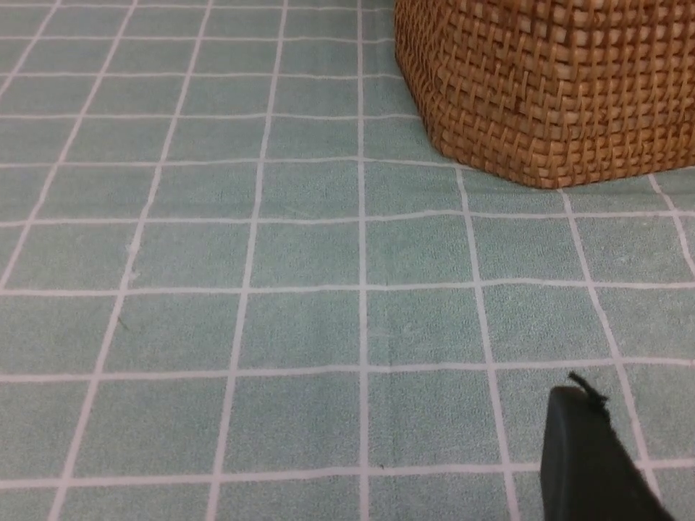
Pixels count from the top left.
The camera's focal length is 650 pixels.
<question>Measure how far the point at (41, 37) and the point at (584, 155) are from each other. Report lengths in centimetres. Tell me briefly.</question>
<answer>As the crow flies, the point at (41, 37) to the point at (584, 155) is 32.6cm.</answer>
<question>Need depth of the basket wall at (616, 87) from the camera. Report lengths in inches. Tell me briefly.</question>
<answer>Looking through the camera, the basket wall at (616, 87) is about 10.8in away.</answer>
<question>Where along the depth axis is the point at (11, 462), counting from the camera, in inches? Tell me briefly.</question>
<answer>In camera coordinates, the point at (11, 462) has a depth of 8.5in.</answer>
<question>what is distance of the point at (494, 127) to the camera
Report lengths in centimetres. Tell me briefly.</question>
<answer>The point at (494, 127) sits 29.7cm from the camera.</answer>
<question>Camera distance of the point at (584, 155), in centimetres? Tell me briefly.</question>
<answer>The camera sees the point at (584, 155) at a depth of 29.6cm.</answer>
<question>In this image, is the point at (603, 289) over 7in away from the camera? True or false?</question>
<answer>True.</answer>
